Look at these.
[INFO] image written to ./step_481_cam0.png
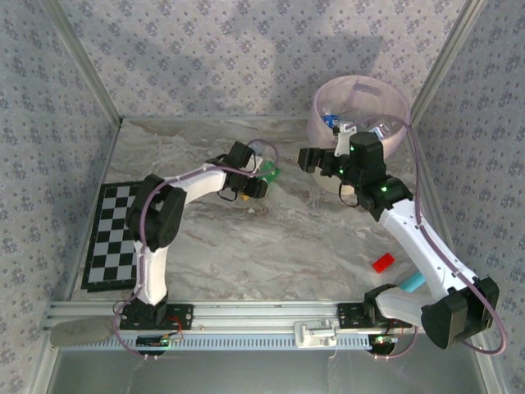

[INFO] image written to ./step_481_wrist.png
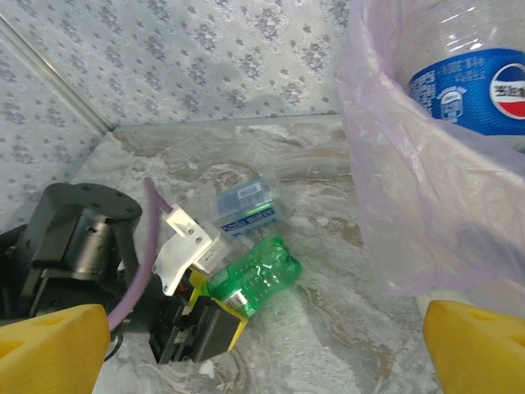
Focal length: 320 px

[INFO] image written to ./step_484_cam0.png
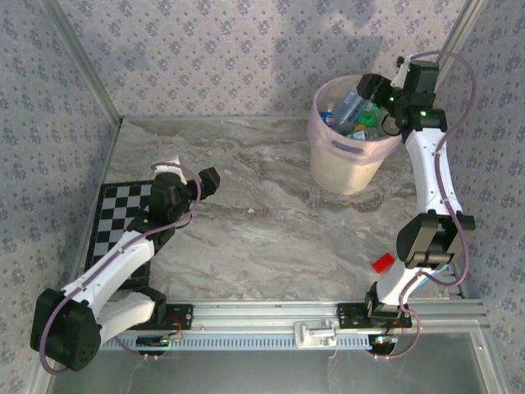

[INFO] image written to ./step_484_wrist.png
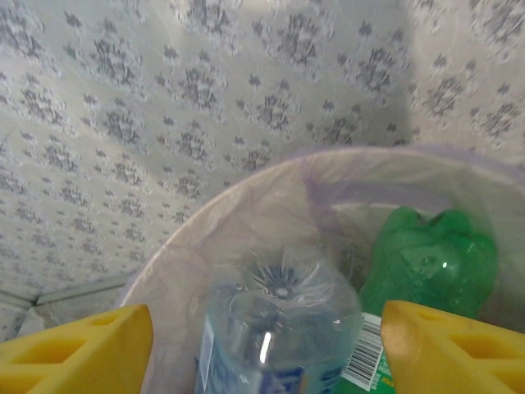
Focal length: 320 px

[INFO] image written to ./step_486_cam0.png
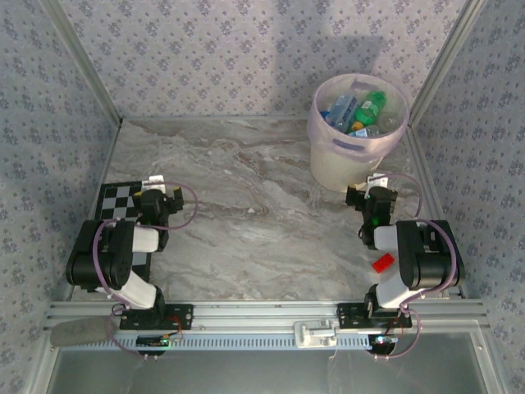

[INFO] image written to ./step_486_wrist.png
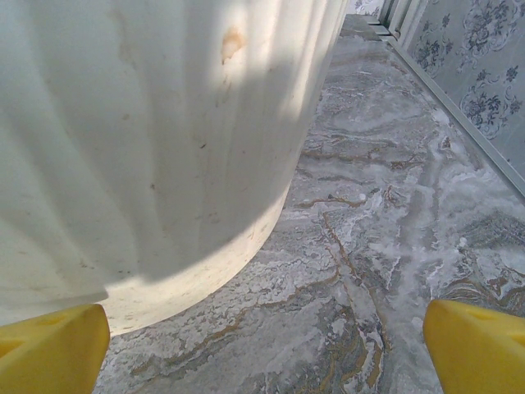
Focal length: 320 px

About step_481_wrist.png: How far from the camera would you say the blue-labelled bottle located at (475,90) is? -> Around 150 mm.
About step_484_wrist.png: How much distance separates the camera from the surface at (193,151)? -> Approximately 415 mm.
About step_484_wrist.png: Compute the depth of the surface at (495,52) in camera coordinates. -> Depth: 306 mm.
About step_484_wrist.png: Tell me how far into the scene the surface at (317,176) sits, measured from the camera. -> 214 mm or so.
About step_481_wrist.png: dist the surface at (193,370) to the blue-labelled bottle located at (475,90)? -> About 394 mm, straight-line.
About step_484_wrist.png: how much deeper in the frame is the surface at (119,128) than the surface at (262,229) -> 131 mm.
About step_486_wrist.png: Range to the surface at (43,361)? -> Its depth is about 68 mm.
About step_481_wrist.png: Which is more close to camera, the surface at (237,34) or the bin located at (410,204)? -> The closer one is the bin located at (410,204).
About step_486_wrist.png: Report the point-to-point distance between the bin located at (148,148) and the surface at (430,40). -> About 435 mm.
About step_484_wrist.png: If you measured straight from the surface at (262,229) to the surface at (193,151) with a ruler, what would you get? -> They're about 203 mm apart.
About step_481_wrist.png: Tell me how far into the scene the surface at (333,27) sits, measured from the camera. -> Maybe 450 mm.
